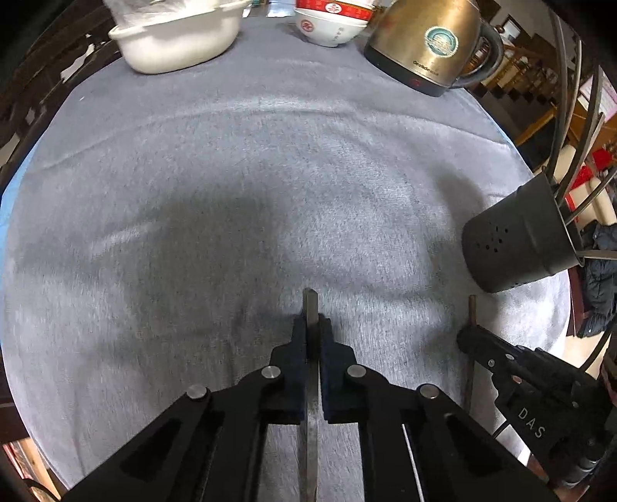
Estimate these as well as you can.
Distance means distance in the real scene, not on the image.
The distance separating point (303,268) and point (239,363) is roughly 0.065 metres.
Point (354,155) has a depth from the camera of 0.175 metres.
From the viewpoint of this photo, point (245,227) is 0.138 metres away.
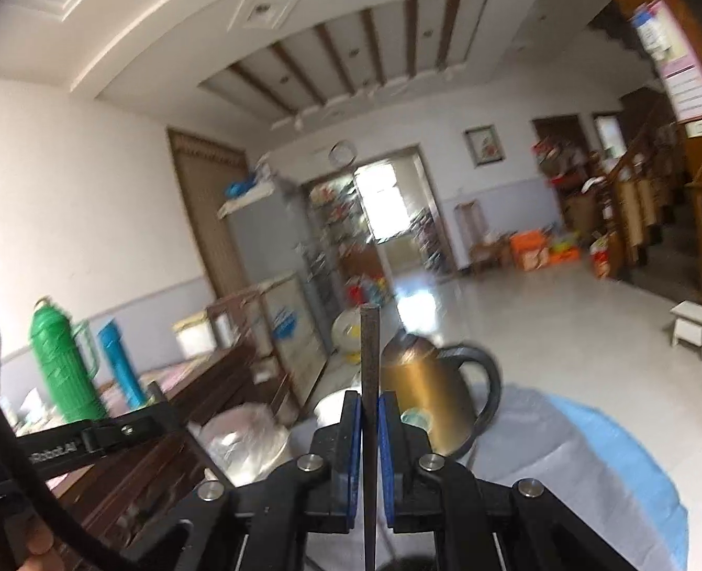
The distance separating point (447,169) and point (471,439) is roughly 4.409 metres.
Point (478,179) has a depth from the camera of 4.203 metres.
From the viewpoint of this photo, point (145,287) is 1.821 metres away.
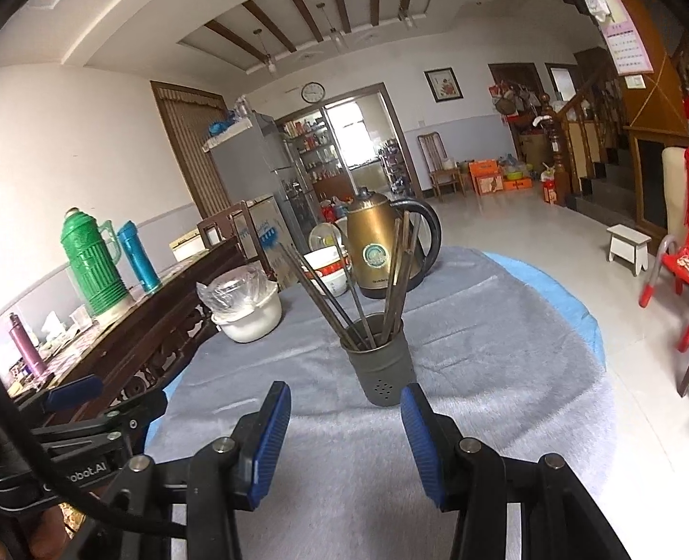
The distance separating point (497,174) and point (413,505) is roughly 4.355 metres.
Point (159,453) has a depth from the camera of 0.387 metres.
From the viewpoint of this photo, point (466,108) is 3.857 metres away.
